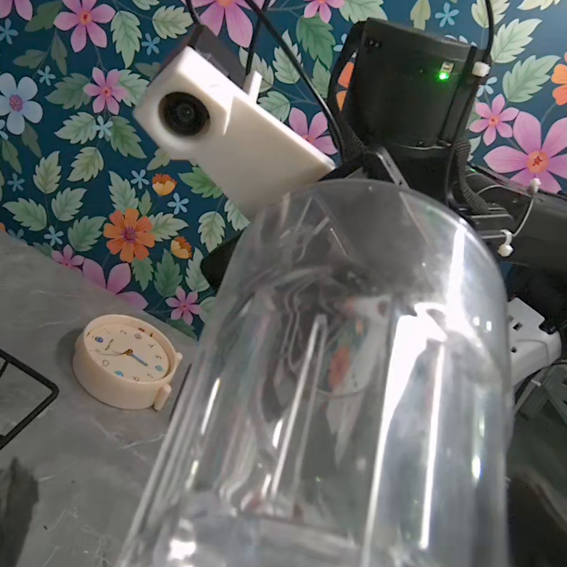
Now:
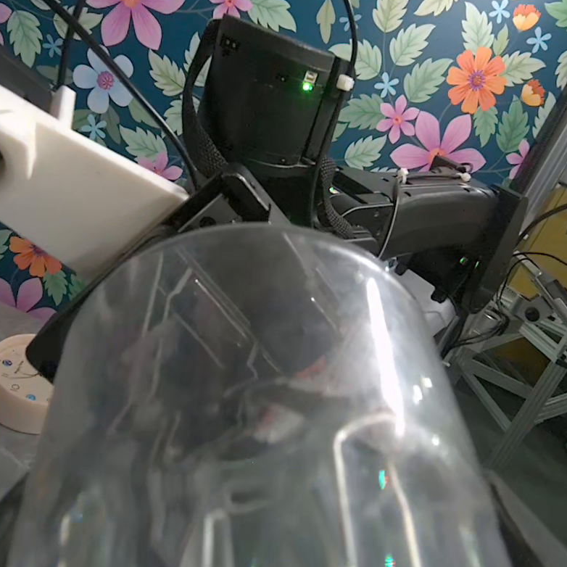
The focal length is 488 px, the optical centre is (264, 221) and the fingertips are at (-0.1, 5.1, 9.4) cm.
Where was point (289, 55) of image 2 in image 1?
[427, 49]
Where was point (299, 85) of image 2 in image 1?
[436, 75]
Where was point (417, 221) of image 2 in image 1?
[543, 229]
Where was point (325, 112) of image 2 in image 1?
[461, 97]
